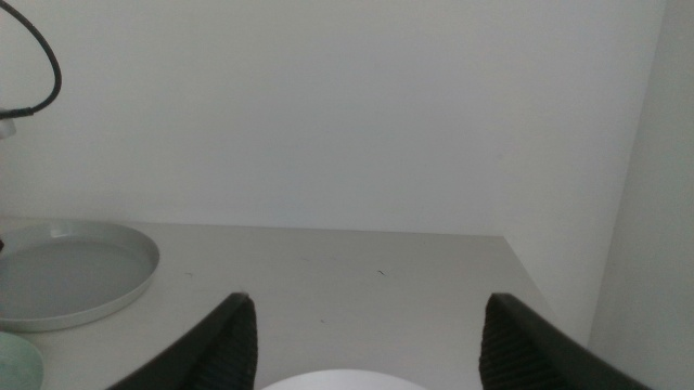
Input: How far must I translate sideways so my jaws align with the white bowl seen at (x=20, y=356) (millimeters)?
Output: 257 millimeters left.
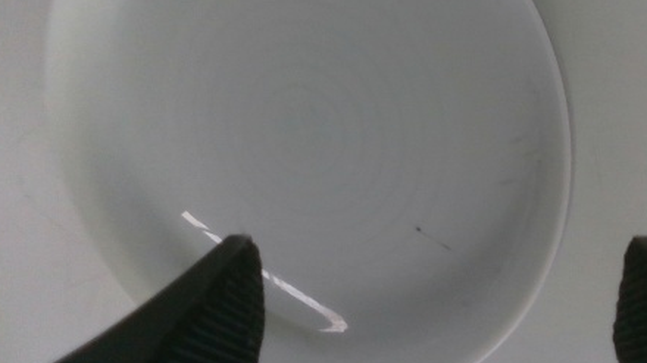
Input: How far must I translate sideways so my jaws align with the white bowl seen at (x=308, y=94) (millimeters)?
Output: 35 millimeters left.
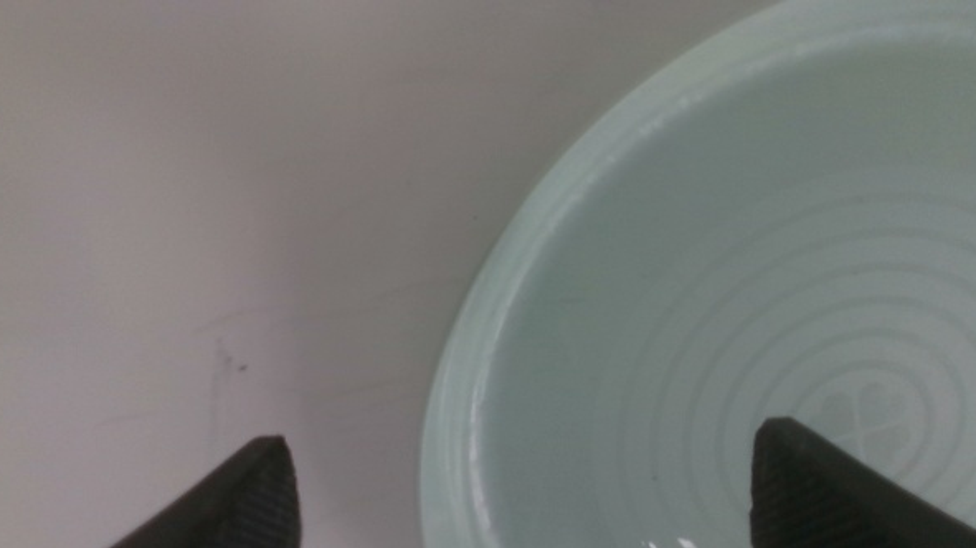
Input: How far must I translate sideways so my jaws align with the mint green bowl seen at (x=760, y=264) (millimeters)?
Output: 42 millimeters right.
